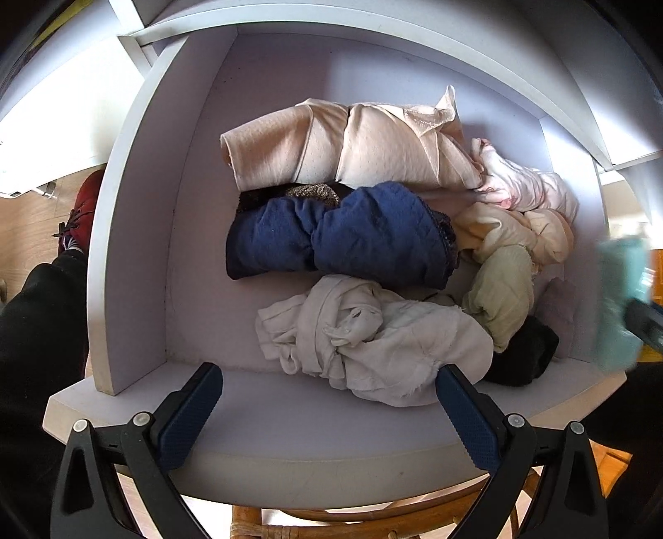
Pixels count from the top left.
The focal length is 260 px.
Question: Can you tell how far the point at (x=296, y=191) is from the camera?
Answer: 0.182 m.

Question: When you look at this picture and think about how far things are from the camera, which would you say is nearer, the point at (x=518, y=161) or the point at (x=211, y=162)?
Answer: The point at (x=211, y=162).

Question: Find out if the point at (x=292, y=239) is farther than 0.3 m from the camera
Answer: Nope.

